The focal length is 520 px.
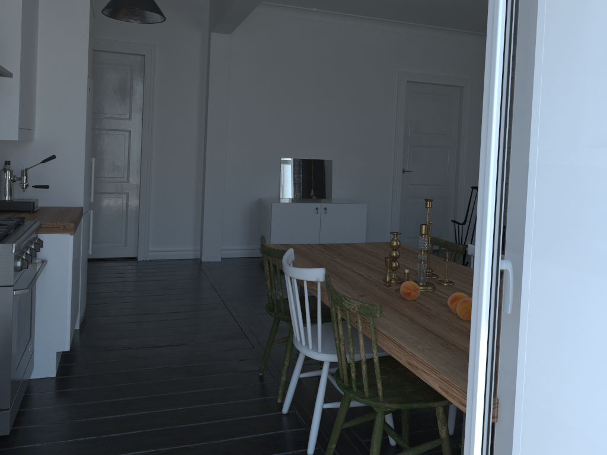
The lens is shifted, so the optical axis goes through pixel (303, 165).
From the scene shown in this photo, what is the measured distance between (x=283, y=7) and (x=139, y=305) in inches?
153

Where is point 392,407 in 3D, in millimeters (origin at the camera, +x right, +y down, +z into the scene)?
(324, 879, 1894)

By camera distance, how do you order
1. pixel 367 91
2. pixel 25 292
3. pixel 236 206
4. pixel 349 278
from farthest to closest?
1. pixel 367 91
2. pixel 236 206
3. pixel 349 278
4. pixel 25 292

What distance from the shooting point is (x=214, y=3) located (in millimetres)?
5843

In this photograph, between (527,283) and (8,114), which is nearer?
(8,114)

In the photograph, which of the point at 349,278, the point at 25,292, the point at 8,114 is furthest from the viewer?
the point at 8,114

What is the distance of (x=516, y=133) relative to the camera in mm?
15098

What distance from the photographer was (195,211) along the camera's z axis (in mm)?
6208

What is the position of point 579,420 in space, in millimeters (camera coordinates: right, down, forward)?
(7029, 6515, 13297)

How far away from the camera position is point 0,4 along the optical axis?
115 inches

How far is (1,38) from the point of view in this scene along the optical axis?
9.59ft

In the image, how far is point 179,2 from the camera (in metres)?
6.05

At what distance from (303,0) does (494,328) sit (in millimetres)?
11305

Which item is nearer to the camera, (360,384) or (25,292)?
(360,384)

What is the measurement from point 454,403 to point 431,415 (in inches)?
56.2

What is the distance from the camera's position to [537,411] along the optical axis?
13.4 m

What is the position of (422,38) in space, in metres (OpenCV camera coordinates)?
(1.63, -1.74, 7.14)

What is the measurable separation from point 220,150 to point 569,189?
12.3 m

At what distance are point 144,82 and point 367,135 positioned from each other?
2889 millimetres

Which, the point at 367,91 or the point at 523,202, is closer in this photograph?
the point at 367,91

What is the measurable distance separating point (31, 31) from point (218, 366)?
7.88 feet

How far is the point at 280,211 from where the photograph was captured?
5974 millimetres

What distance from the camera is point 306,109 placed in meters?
6.62
